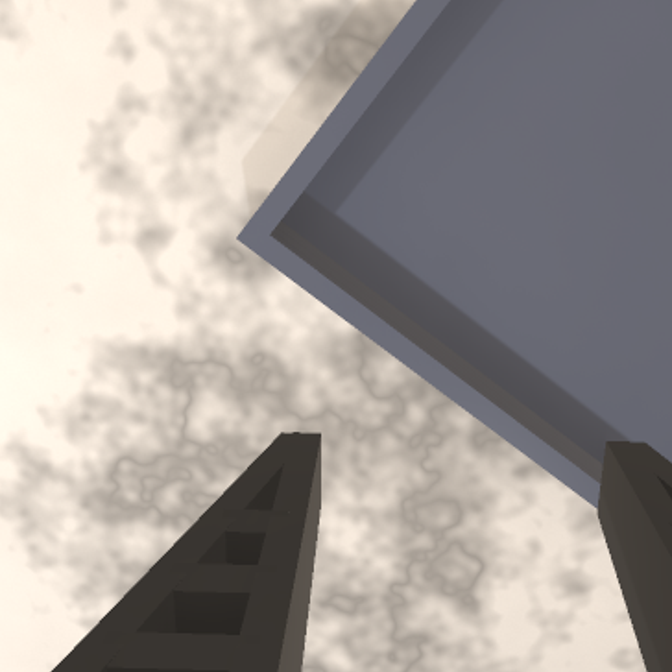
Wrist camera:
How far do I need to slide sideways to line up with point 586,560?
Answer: right by 2.5 in
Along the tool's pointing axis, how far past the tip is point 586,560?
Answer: 6.6 in
